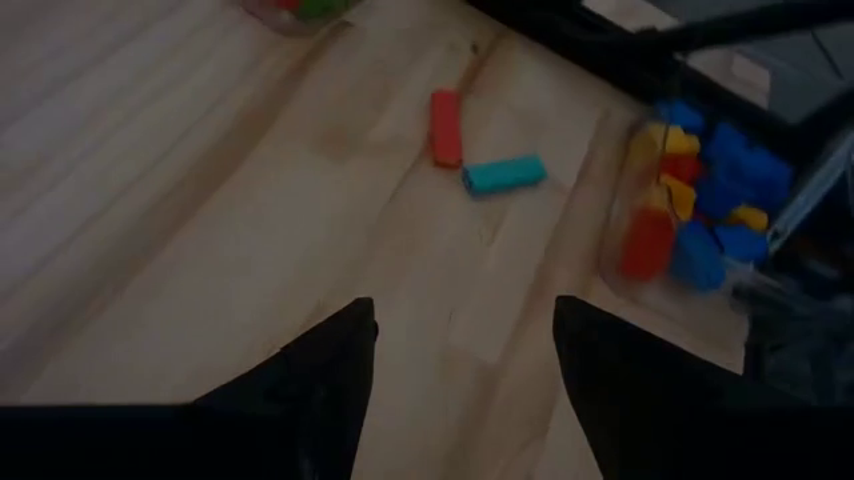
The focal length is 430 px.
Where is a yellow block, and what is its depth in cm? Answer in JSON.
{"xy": [683, 195], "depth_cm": 34.9}
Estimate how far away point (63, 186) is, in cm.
29.7
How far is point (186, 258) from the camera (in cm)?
29.6
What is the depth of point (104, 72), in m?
0.340
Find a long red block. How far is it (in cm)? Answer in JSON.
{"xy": [446, 138], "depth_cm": 38.5}
